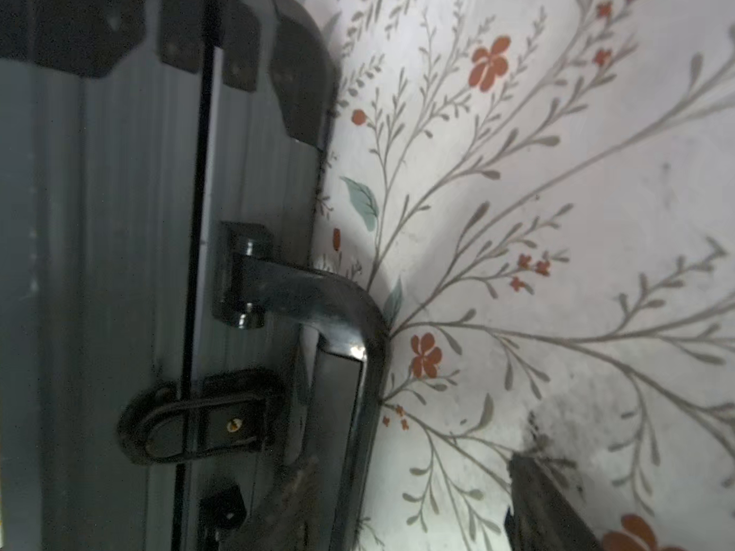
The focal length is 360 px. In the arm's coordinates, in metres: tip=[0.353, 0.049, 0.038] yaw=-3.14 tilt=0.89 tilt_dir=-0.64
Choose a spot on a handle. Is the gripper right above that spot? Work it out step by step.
Handle: pixel (320, 299)
Spot straight below the gripper: (415, 479)
Gap right in the image ≈ -0.048 m
Gap up in the image ≈ 0.043 m
Image right, in the arm's axes = (cos(yaw), sin(yaw)) = (cos(-3.14), sin(-3.14)) = (-1.000, -0.002)
Image up, in the arm's axes = (-sin(yaw), cos(yaw)) = (0.002, -1.000)
Move = gap right · image right + gap up · image up = -0.048 · (-1.000, -0.002) + 0.043 · (0.002, -1.000) = (0.048, -0.043) m
Target = tip + move = (0.353, 0.049) + (0.048, -0.043) = (0.401, 0.006) m
Distance to move = √(0.048² + (-0.043)²) = 0.064 m
Lined up (within 0.02 m)? 0.064 ≥ 0.02, so no
